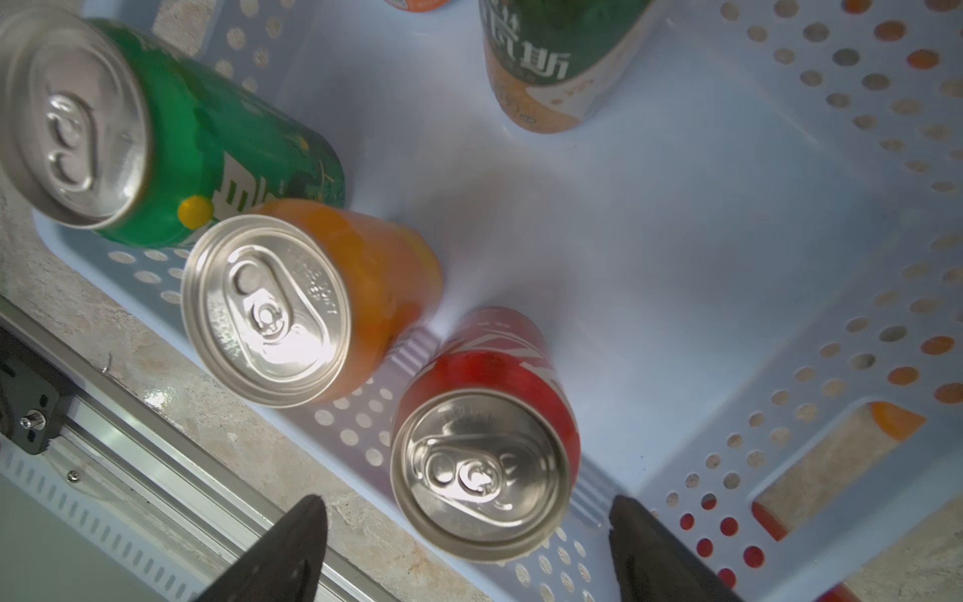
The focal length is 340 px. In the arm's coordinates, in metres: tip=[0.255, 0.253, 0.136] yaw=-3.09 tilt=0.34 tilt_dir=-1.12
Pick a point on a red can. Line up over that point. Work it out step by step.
Red can: at (484, 438)
Spot straight below the gripper: (473, 489)
Gap right in the picture ≈ 0.003 m
Gap up in the picture ≈ 0.016 m
Picture right, in the arm's axes = (cos(yaw), sin(yaw)) = (cos(-3.09), sin(-3.09)) = (-0.999, -0.052)
Picture up, in the arm's axes = (-sin(yaw), cos(yaw)) = (0.052, -0.999)
Move = gap right * picture right + gap up * picture up = 0.003 * (-0.999, -0.052) + 0.016 * (0.052, -0.999) = (-0.002, -0.016) m
Target = tip + move = (0.255, 0.253) + (-0.002, -0.016) = (0.253, 0.237) m
Length of the move = sqrt((-0.002)^2 + (-0.016)^2) = 0.016 m
Lined up already (within 0.02 m)? 0.016 < 0.02, so yes
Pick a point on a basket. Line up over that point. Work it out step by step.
Basket: at (859, 156)
Spot straight below the gripper: (473, 489)
Gap right in the picture ≈ 0.167 m
Gap up in the picture ≈ 0.111 m
Picture right, in the arm's axes = (cos(yaw), sin(yaw)) = (cos(-3.09), sin(-3.09)) = (-0.999, -0.052)
Picture up, in the arm's axes = (-sin(yaw), cos(yaw)) = (0.052, -0.999)
Move = gap right * picture right + gap up * picture up = 0.167 * (-0.999, -0.052) + 0.111 * (0.052, -0.999) = (-0.161, -0.120) m
Target = tip + move = (0.255, 0.253) + (-0.161, -0.120) = (0.094, 0.133) m
Length of the move = sqrt((-0.161)^2 + (-0.120)^2) = 0.201 m
Lined up already (within 0.02 m)? 0.201 >= 0.02, so no
